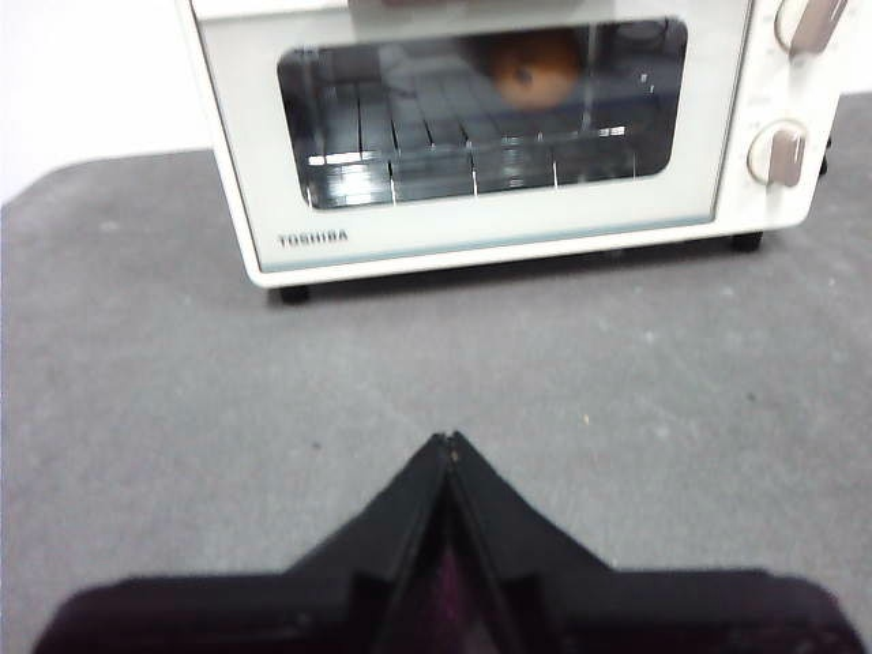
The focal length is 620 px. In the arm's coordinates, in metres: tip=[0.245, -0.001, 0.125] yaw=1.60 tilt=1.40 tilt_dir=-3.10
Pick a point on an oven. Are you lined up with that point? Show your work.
Oven: at (477, 220)
Where the gripper would land if lowered straight down: below the picture
Offset right in the picture ≈ 0.015 m
Offset up in the picture ≈ 0.277 m
Picture right, in the arm's axes = (cos(yaw), sin(yaw)) = (cos(1.60), sin(1.60)) = (-0.029, 1.000)
Picture up, in the arm's axes = (-sin(yaw), cos(yaw)) = (-1.000, -0.029)
Move = offset right × picture right + offset up × picture up = 0.015 × (-0.029, 1.000) + 0.277 × (-1.000, -0.029) = (-0.277, 0.007) m
Target = tip + move = (0.245, -0.001) + (-0.277, 0.007) = (-0.032, 0.006) m
Distance to move = √((-0.277)² + 0.007²) = 0.277 m
Lined up (within 0.02 m)? 0.277 ≥ 0.02, so no
